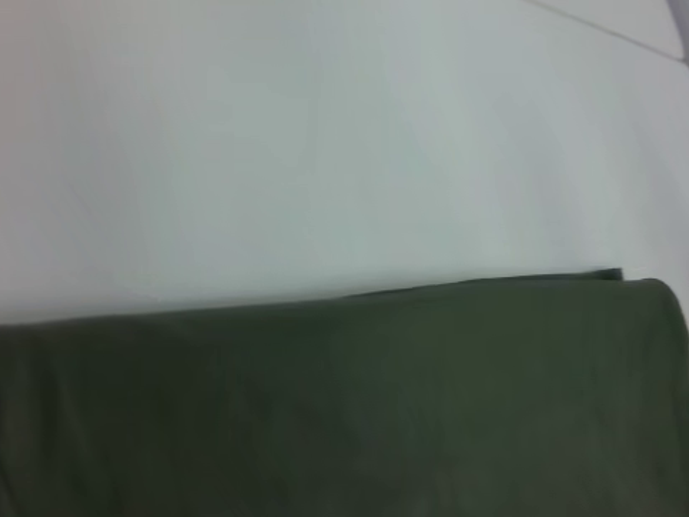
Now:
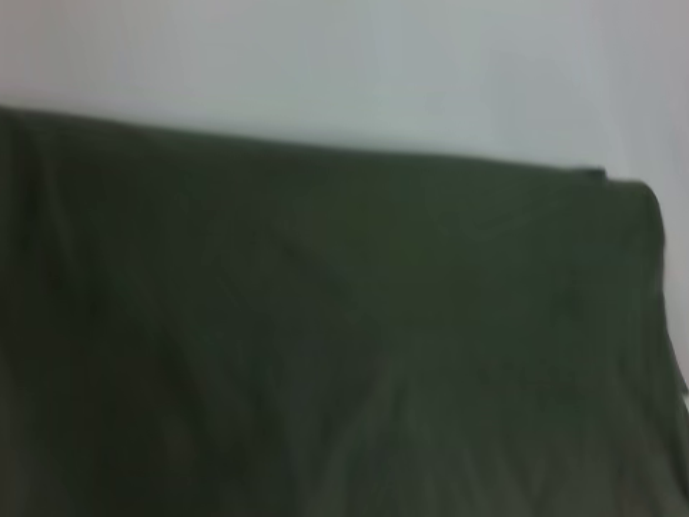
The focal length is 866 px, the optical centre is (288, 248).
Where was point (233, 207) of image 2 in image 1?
[245, 372]
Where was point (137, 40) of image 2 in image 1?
[145, 227]
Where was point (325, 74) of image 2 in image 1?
[328, 226]
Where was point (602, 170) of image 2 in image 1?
[618, 270]
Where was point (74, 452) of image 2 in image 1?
out of view
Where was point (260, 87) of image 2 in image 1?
[265, 250]
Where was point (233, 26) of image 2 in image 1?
[235, 196]
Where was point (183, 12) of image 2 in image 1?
[187, 192]
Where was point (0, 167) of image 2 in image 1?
[22, 375]
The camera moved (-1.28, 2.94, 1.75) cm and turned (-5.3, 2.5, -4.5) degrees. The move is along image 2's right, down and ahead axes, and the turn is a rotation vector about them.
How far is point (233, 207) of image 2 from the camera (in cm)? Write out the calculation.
Same point in image 1: (245, 372)
Lens distortion: small
Without the rotation = (245, 372) rotated by (5.3, -2.5, 4.5) degrees = (201, 286)
Disparity in y = 286 - 207 = 79 px
Pixels from centre = 286 - 248 = 38 px
Depth = (focal length * move down - pixels from centre * move ahead) / disparity = (866 * 2.94 - 38 * 1.75) / 79 = (2546.04 - 66.5) / 79 = 2479.54 / 79 = 31.4 cm
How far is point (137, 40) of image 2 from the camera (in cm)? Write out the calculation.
Same point in image 1: (145, 227)
Lens distortion: small
Without the rotation = (145, 227) rotated by (5.3, -2.5, 4.5) degrees = (110, 133)
Disparity in y = 133 - 40 = 93 px
Pixels from centre = 133 - 248 = -115 px
Depth = (focal length * move down - pixels from centre * move ahead) / disparity = (866 * 2.94 - (-115) * 1.75) / 93 = (2546.04 - (-201.25)) / 93 = 2747.29 / 93 = 29.5 cm
